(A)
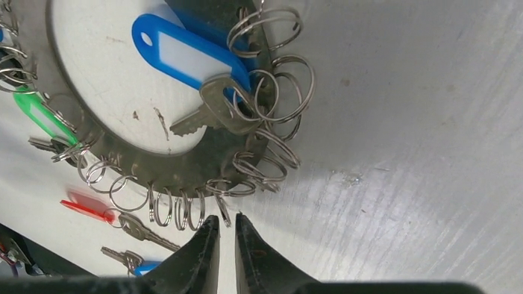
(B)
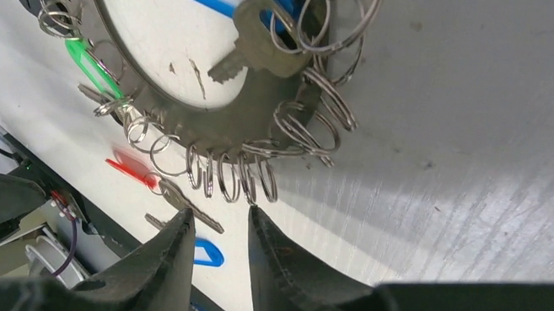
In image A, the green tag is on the left.
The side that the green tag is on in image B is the left.
